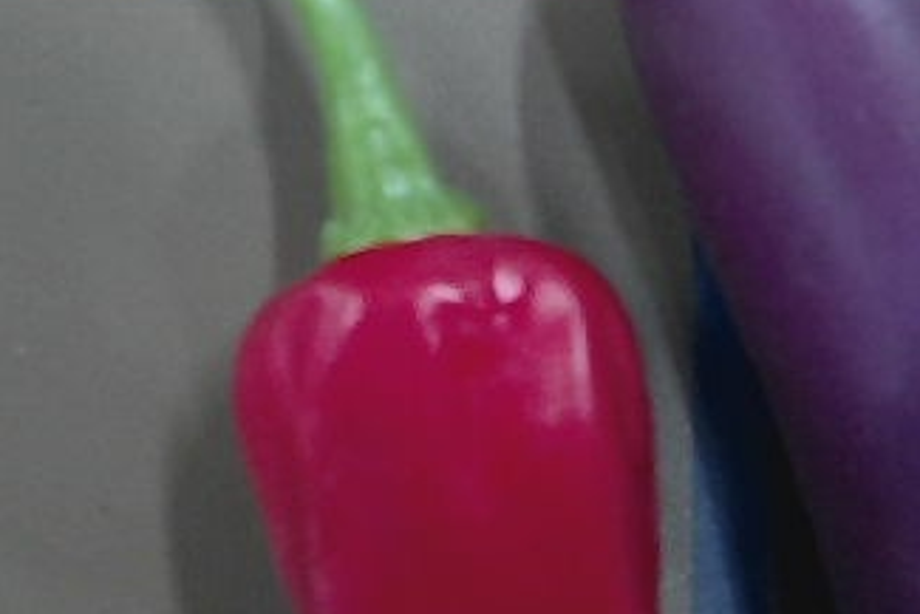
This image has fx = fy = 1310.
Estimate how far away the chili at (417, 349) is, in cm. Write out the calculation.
Physical span: about 4.1 cm
Endpoints: (236, 387), (621, 307)
Span in the image = sqrt((621 - 236)^2 + (387 - 307)^2) = 393 px
Distance = focal length * physical span / span in the image = 1310 * 4.1 / 393 = 13.7 cm
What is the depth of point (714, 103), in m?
0.137
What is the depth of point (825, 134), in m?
0.134
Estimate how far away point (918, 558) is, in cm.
13.7
